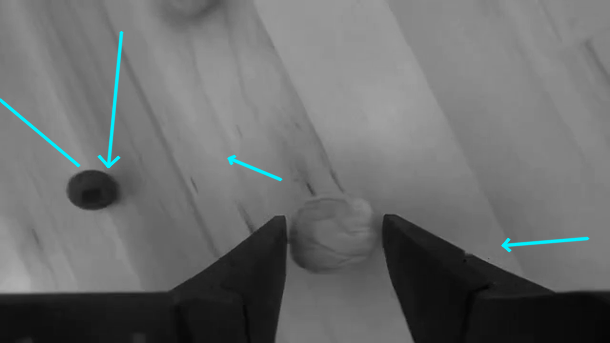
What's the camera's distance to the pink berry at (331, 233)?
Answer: Approx. 9.1 centimetres
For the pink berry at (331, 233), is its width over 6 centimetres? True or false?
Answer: False
